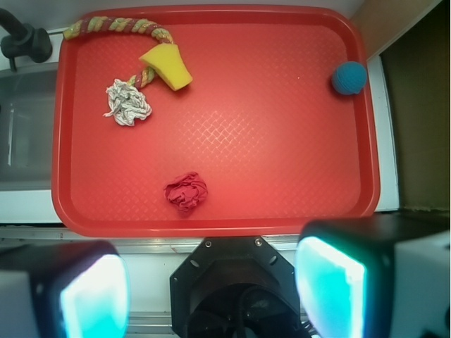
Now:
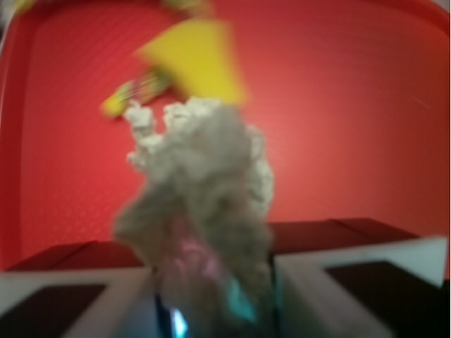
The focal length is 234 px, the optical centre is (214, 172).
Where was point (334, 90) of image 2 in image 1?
[255, 73]
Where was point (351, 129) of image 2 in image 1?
[265, 94]
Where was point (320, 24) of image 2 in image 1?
[248, 38]
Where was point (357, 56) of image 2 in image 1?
[269, 54]
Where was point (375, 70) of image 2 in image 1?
[280, 61]
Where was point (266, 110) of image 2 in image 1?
[217, 85]
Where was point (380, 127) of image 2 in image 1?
[282, 93]
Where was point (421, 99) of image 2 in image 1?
[310, 76]
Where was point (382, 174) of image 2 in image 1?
[284, 118]
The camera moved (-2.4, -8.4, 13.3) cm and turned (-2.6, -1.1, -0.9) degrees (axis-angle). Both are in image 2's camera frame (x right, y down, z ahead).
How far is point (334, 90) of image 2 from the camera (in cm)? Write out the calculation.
Match in image 1: (255, 73)
Lens distortion: small
Corrected for the turn = (255, 73) rotated by (2.6, 1.1, 0.9) degrees = (262, 61)
Parallax in x = 262 - 334 = -72 px
Pixels from centre = 262 - 214 = 48 px
Depth = (focal length × move right - pixels from centre × move ahead) / parallax = (234 × (-2.4) - 48 × 13.3) / (-72) = (-561.6 - 638.4) / (-72) = -1200 / (-72) = 16.7 cm
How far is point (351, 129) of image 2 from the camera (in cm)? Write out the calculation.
Match in image 1: (265, 94)
Lens distortion: small
Corrected for the turn = (265, 94) rotated by (2.6, 1.1, 0.9) degrees = (272, 83)
Parallax in x = 272 - 351 = -79 px
Pixels from centre = 272 - 214 = 58 px
Depth = (focal length × move right - pixels from centre × move ahead) / parallax = (234 × (-2.4) - 58 × 13.3) / (-79) = (-561.6 - 771.4) / (-79) = -1333 / (-79) = 16.9 cm
